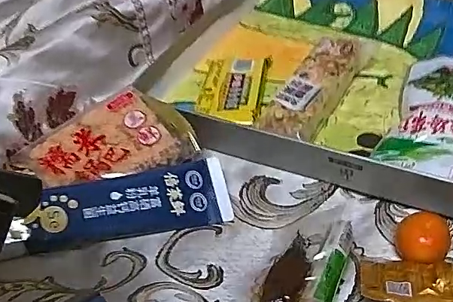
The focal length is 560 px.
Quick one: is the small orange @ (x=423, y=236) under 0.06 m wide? Yes
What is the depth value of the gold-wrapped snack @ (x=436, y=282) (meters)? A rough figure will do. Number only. 0.30
